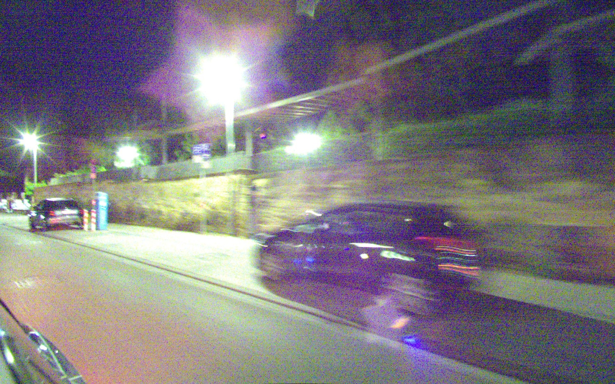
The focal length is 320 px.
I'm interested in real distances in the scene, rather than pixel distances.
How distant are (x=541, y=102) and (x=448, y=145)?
90.3 inches

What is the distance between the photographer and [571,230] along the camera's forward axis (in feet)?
18.7

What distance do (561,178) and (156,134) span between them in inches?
784

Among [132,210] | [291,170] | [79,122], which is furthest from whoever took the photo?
[79,122]

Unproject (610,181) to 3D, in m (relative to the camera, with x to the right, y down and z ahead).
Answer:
(5.56, -0.16, 5.78)

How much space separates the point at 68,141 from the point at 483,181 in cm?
4423

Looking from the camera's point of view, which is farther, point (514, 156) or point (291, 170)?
point (291, 170)

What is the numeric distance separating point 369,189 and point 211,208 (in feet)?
24.3

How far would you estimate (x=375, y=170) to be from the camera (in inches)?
351

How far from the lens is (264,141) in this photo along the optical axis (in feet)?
93.2

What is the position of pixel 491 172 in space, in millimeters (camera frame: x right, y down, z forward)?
(4160, -408, 7048)

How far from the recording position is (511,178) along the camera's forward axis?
22.3 ft

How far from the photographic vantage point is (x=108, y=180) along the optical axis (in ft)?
71.3

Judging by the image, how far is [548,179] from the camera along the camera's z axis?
21.0 ft

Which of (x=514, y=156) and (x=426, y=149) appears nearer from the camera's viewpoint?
(x=514, y=156)

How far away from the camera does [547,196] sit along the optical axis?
6.38 m

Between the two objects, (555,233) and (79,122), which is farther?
(79,122)

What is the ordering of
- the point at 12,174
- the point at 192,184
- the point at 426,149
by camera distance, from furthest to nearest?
the point at 12,174 > the point at 192,184 > the point at 426,149

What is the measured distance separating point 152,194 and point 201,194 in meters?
3.97

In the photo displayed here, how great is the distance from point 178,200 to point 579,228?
47.2 feet

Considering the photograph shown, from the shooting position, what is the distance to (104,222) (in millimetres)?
15202

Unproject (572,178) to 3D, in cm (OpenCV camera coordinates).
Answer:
(519, -24, 615)

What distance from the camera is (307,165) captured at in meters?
12.5
